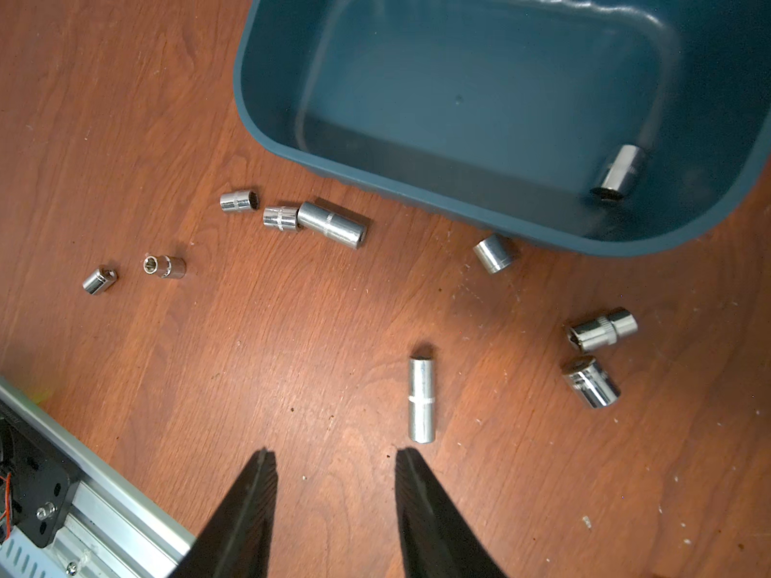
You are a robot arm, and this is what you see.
Forward gap along the gripper's axis between gripper tips and the small socket near (165, 267)? (Unit: millimeters) A rough figure will do. Tell me briefly.
Roughly 167 mm ahead of the tips.
Should the jaws be shifted right to match up with the small socket near (165, 267)?
no
